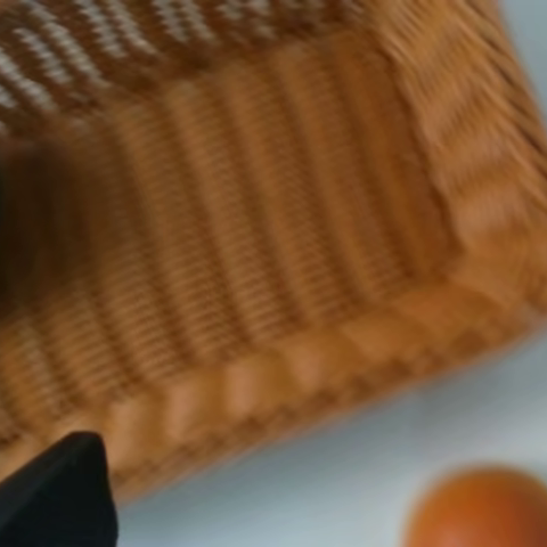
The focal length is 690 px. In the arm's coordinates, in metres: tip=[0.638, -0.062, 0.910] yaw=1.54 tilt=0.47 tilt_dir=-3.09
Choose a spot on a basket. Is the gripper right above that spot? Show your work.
Basket: at (282, 211)
Spot straight below the gripper: (364, 382)
Gap right in the picture: about -0.036 m
Gap up in the picture: about 0.072 m
Picture right, in the arm's axes = (cos(yaw), sin(yaw)) = (cos(1.54), sin(1.54)) = (0.031, 1.000)
Picture up, in the arm's axes = (-sin(yaw), cos(yaw)) = (-1.000, 0.031)
Move = gap right * picture right + gap up * picture up = -0.036 * (0.031, 1.000) + 0.072 * (-1.000, 0.031) = (-0.073, -0.034) m
Target = tip + move = (0.638, -0.062) + (-0.073, -0.034) = (0.565, -0.096) m
Distance to move = sqrt((-0.073)^2 + (-0.034)^2) = 0.081 m
Lined up (within 0.02 m)? 0.081 >= 0.02, so no
